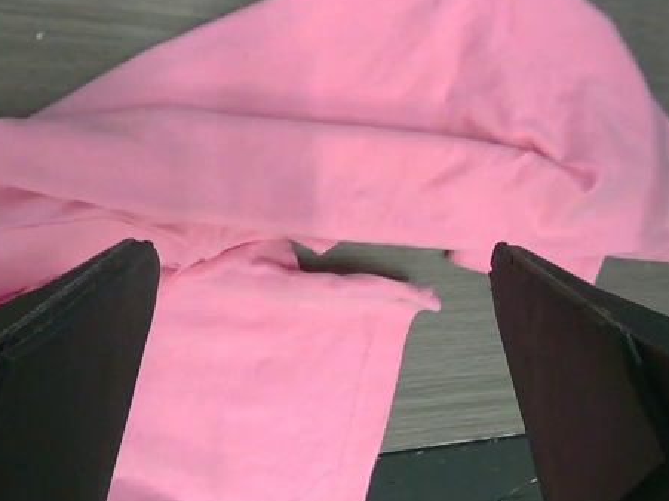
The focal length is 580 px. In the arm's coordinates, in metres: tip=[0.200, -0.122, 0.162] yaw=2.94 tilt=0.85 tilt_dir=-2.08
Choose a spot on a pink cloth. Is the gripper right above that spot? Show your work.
Pink cloth: at (429, 97)
Going straight down, the gripper lands at: (229, 197)
Error right in the picture ≈ 0.108 m
Error up in the picture ≈ 0.052 m
Picture right, in the arm's axes = (cos(yaw), sin(yaw)) = (cos(2.94), sin(2.94)) = (-0.980, 0.200)
Picture up, in the arm's axes = (-sin(yaw), cos(yaw)) = (-0.200, -0.980)
Move = error right × picture right + error up × picture up = 0.108 × (-0.980, 0.200) + 0.052 × (-0.200, -0.980) = (-0.116, -0.029) m
New position = tip + move = (0.200, -0.122) + (-0.116, -0.029) = (0.084, -0.151) m
Length of the move = √((-0.116)² + (-0.029)²) = 0.120 m
Lined up (within 0.02 m)? 0.120 ≥ 0.02, so no
